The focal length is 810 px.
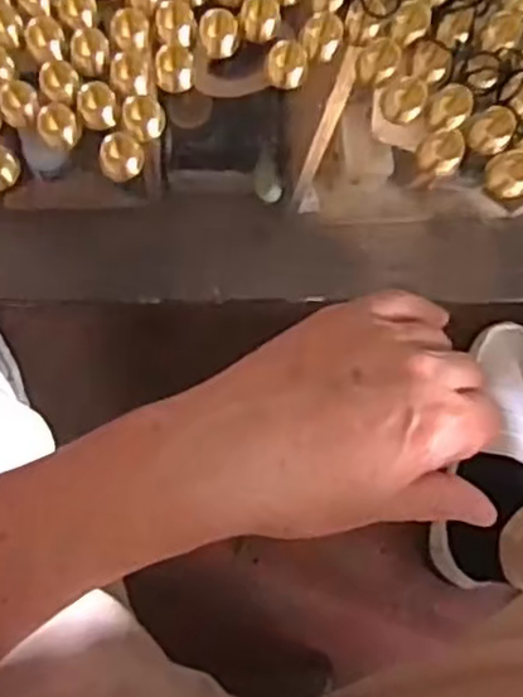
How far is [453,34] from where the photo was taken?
402 millimetres

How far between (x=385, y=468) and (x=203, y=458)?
0.068 metres

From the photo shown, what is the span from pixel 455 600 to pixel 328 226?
40.5cm

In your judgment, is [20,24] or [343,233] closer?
[20,24]

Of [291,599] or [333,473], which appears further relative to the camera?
[291,599]

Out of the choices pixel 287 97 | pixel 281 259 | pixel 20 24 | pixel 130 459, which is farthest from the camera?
pixel 281 259

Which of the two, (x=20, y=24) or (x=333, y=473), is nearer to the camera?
(x=333, y=473)

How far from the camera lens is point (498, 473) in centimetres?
81.1

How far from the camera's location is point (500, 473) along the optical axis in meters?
0.813

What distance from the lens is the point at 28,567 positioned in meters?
0.295

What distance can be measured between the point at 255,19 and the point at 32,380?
0.542 metres

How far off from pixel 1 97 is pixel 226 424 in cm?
20.1

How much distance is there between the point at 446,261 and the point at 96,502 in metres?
0.677

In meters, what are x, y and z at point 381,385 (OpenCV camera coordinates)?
(0.044, 0.014, 0.311)

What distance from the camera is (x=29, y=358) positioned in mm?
851

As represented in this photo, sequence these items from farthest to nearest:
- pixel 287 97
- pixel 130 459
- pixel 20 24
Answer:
pixel 287 97 > pixel 20 24 > pixel 130 459

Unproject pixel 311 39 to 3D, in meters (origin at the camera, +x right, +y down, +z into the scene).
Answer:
(0.024, -0.151, 0.396)

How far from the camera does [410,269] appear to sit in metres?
0.903

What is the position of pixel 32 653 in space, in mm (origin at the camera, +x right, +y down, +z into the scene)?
(-122, 162, 423)

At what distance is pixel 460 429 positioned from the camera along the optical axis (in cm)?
31.7

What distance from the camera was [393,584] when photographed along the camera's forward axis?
853 mm

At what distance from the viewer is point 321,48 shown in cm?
40.0

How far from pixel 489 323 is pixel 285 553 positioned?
12.59 inches
